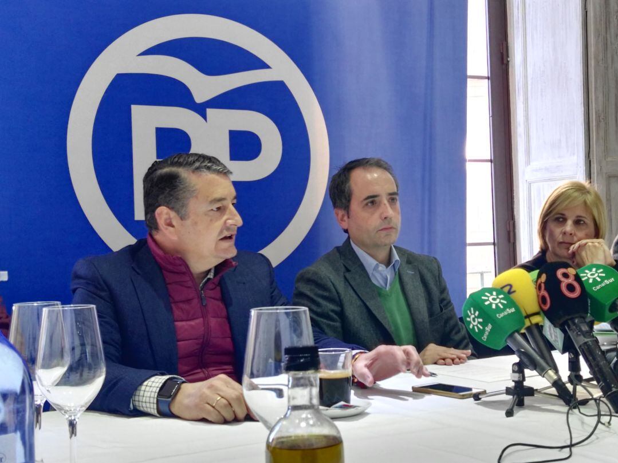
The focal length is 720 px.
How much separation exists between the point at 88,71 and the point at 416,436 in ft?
6.01

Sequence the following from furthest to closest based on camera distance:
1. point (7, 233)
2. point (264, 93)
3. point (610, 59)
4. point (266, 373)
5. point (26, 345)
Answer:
1. point (610, 59)
2. point (264, 93)
3. point (7, 233)
4. point (26, 345)
5. point (266, 373)

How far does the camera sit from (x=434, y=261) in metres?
2.68

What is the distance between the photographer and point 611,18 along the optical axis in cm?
392

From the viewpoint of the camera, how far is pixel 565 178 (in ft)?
13.0

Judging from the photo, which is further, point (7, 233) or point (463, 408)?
point (7, 233)

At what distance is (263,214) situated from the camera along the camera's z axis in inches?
110

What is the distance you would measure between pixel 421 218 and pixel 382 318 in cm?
83

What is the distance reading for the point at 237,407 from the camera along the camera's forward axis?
1.29 metres

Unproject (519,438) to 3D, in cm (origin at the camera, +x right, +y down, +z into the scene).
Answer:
(34, 34, 116)

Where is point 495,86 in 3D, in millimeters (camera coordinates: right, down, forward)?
(1103, -859, 4226)

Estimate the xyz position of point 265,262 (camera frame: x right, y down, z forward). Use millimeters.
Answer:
(-138, 100, 2273)

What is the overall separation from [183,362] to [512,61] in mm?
3043

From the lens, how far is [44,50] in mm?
2405

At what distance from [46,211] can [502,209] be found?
2.73 m

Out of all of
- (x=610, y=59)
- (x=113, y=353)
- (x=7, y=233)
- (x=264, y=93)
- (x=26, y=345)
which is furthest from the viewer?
(x=610, y=59)

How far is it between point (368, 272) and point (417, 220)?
0.66 meters

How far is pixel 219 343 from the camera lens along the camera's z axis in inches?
79.5

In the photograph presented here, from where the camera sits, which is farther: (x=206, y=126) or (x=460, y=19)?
(x=460, y=19)

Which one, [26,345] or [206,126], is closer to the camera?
[26,345]

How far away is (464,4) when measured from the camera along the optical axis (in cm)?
326

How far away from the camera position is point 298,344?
36.0 inches

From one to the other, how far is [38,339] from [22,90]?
4.65 feet
